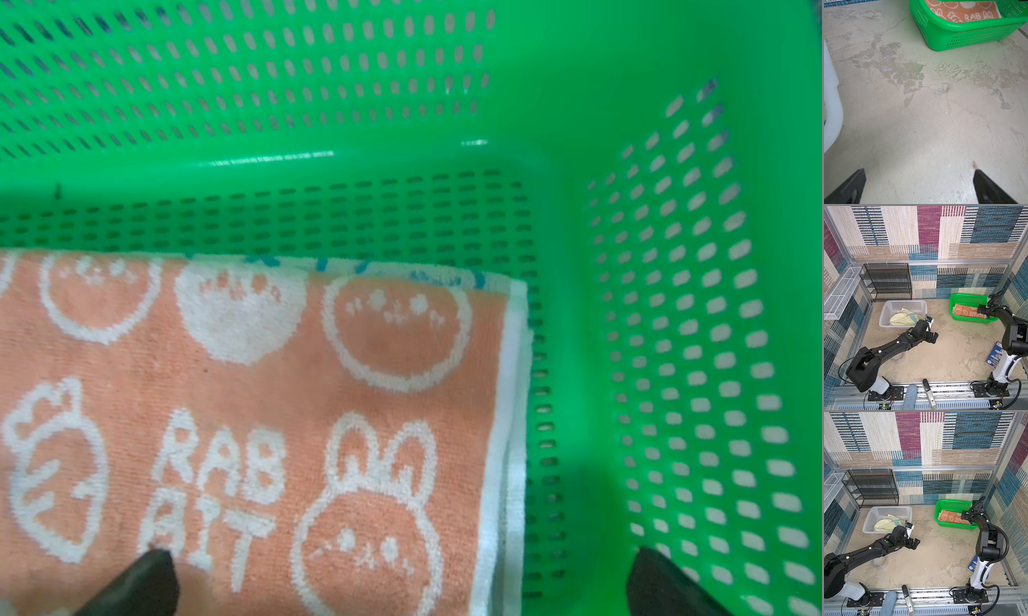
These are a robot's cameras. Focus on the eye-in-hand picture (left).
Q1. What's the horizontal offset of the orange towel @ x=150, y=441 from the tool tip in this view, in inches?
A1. 3.6 left

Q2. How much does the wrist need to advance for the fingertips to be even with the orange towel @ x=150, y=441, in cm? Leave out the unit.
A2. 7.4

